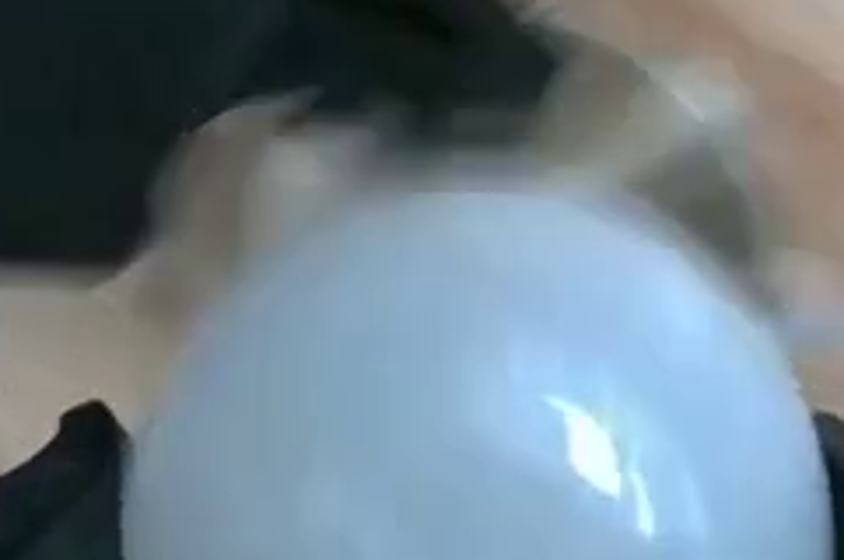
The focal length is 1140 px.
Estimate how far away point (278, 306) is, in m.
0.09
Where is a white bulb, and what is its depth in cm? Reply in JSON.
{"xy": [474, 509], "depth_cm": 8.2}
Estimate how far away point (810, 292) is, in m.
0.22
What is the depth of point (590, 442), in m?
0.08
